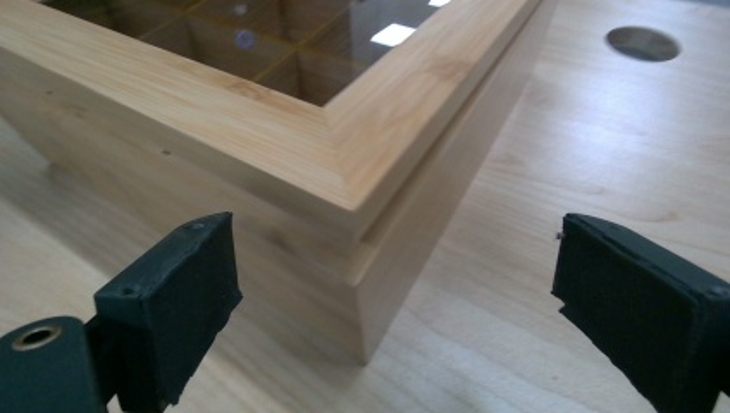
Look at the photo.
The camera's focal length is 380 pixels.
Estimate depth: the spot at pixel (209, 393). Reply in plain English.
I'd say 14.9 cm.
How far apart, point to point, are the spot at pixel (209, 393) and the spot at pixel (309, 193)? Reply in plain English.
10.9 cm or so.
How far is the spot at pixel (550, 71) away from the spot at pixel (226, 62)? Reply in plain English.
21.6 cm or so.
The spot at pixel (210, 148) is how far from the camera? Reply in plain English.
Close to 9.5 cm.
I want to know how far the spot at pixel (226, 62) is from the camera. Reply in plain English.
The depth is 18.4 cm.
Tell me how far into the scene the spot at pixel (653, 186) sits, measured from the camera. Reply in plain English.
Somewhere near 19.8 cm.
